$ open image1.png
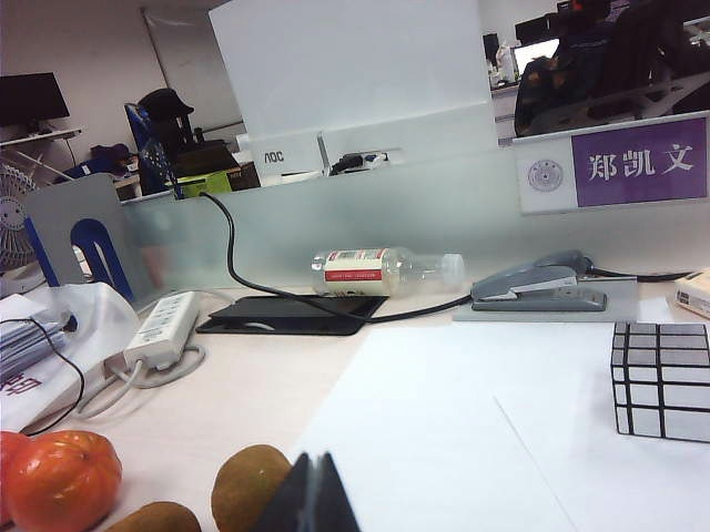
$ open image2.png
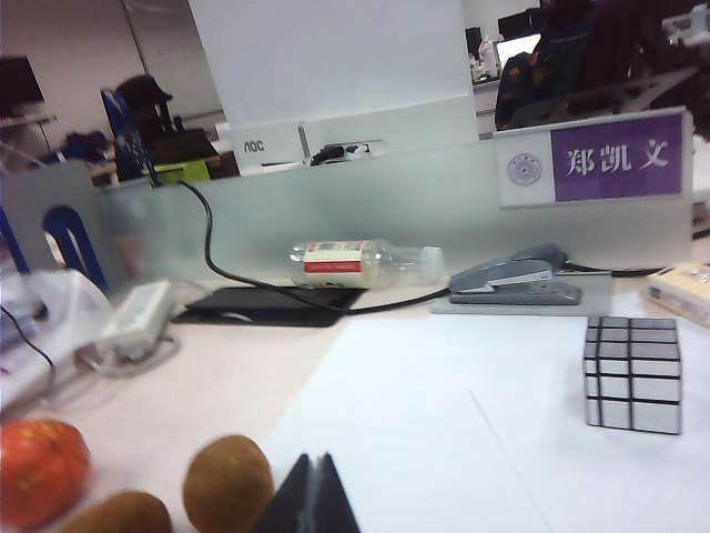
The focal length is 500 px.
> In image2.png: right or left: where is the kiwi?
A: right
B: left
B: left
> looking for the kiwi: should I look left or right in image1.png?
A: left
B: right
A: left
